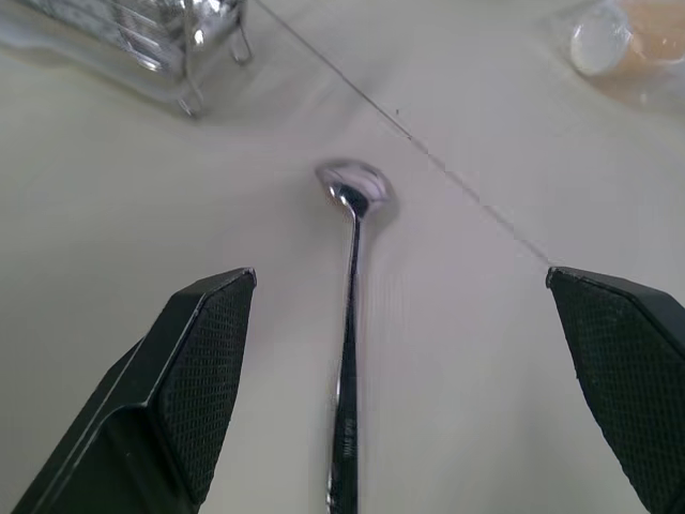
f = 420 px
Work out how much farther the surface at [370, 235] lies from the camera than the surface at [172, 327] does.
Answer: Around 14.8 centimeters, I think.
Compute the depth of the surface at [584, 27] in camera coordinates.
Answer: 36.1 centimeters.
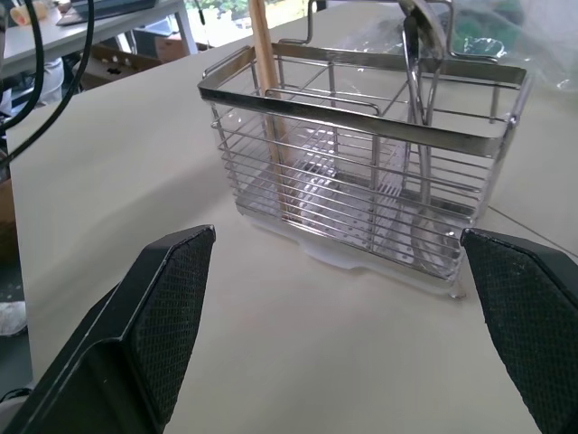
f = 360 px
Compute the depth of the surface at [367, 247] in camera coordinates.
Answer: 28.1 centimeters.
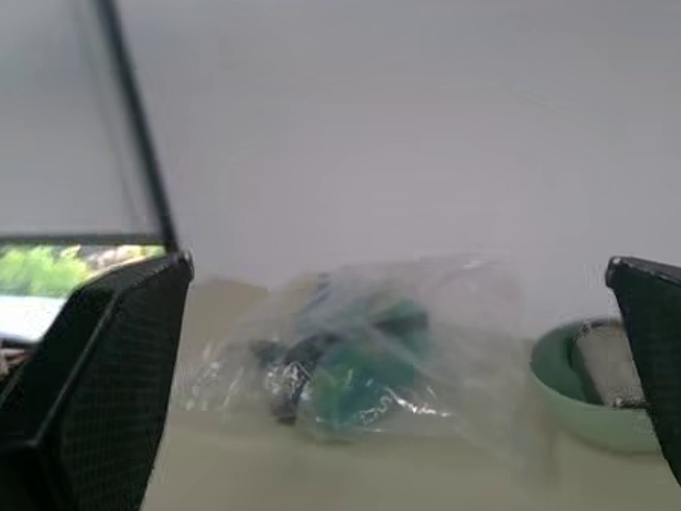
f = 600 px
Compute the depth of the surface at [471, 390] in camera coordinates.
Answer: 47.4 centimeters.
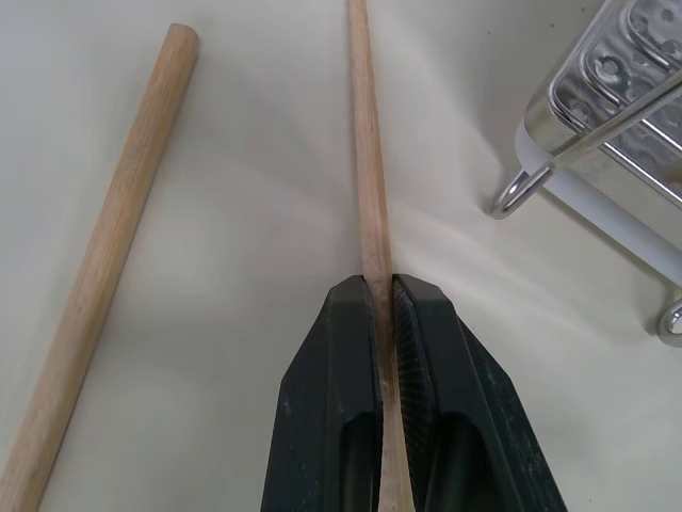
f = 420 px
Compute the depth of the surface at [173, 353] in camera coordinates.
Answer: 9.4 centimeters.
